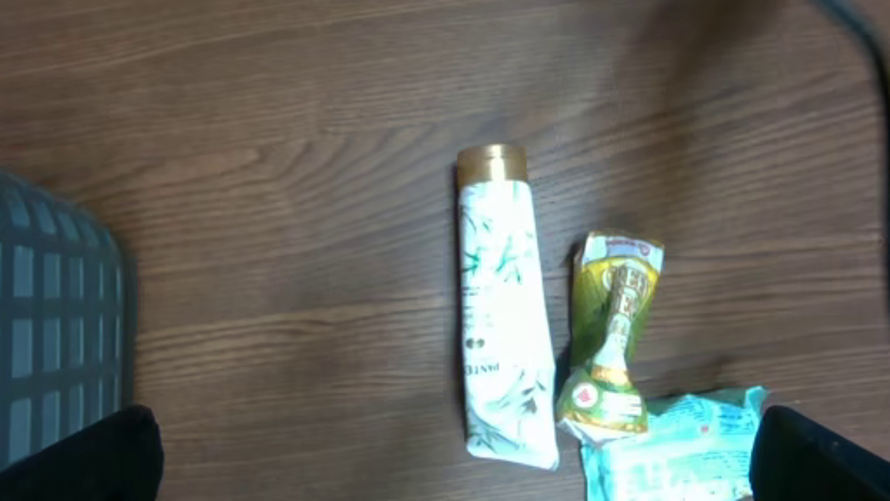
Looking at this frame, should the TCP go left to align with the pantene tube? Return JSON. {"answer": false}
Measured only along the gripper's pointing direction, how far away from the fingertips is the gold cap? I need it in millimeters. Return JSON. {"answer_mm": 289}
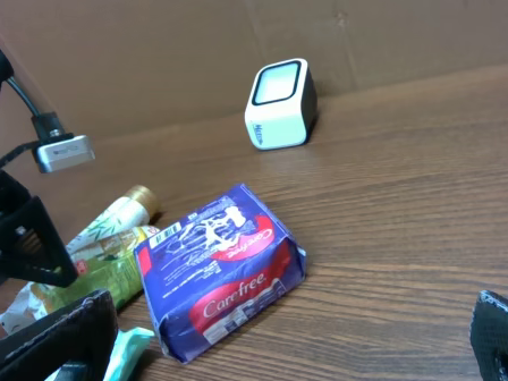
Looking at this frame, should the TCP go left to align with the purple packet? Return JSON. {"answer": true}
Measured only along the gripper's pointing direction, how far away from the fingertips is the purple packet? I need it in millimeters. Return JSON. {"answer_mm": 167}
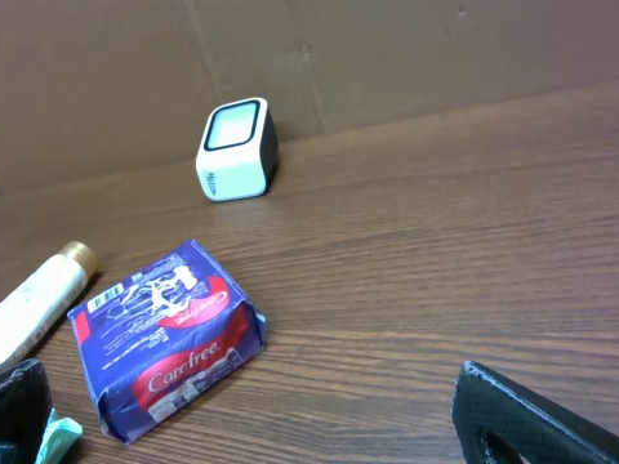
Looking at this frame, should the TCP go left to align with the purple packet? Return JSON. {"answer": true}
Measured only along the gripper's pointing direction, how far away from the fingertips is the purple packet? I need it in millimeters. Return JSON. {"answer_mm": 167}
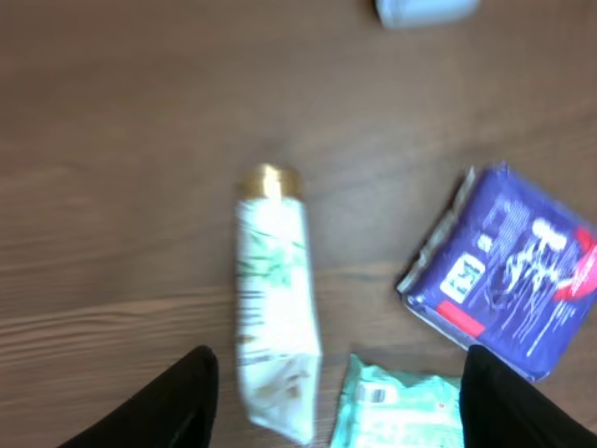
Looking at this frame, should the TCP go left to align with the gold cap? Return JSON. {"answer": true}
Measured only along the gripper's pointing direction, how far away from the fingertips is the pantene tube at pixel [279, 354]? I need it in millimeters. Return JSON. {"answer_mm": 158}
